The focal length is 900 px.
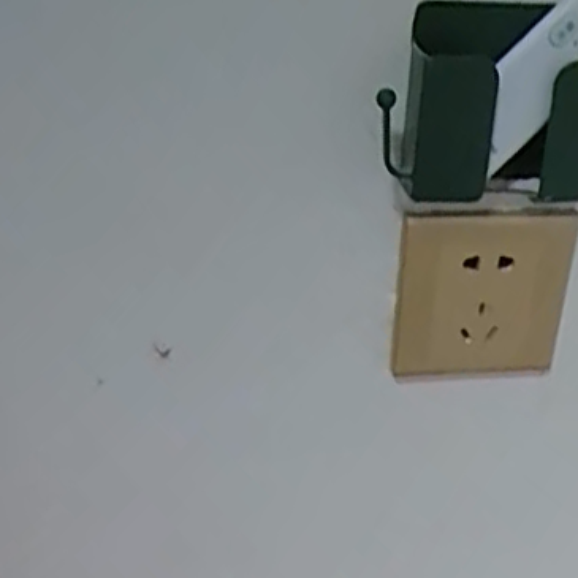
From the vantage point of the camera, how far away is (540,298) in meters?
0.447

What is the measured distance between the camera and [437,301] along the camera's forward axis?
0.442 m

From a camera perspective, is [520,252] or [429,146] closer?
[429,146]

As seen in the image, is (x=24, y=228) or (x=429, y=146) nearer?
(x=429, y=146)

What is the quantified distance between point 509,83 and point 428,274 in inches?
4.02

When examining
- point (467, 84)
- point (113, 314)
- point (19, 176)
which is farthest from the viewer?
point (113, 314)

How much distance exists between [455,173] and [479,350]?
0.108 metres

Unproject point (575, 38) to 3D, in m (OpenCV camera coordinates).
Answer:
(0.120, -0.105, 0.375)

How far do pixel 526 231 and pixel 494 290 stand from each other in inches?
1.31

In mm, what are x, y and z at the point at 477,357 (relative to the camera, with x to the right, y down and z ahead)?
(97, 35, 457)

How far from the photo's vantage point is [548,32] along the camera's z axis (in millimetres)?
374

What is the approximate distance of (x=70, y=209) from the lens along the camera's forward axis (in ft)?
1.516

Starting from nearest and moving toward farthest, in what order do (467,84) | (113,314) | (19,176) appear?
1. (467,84)
2. (19,176)
3. (113,314)

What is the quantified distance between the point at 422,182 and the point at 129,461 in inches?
9.53

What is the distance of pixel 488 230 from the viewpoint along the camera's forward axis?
0.428 metres

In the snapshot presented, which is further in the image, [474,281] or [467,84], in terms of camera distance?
[474,281]

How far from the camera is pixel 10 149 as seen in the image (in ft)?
1.356

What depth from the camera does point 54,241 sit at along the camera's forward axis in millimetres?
469

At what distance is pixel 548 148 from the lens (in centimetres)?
39.0

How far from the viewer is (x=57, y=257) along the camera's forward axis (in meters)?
0.478

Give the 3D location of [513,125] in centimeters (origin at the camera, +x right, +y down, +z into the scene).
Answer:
(9.7, -7.0, 38.5)

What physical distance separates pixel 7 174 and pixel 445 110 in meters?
0.203
